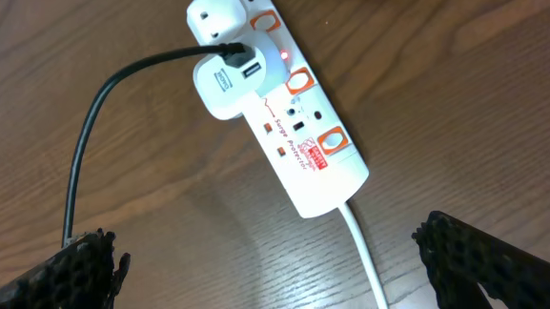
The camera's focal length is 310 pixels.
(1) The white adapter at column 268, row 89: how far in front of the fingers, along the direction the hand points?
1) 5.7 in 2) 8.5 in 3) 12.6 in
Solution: 1)
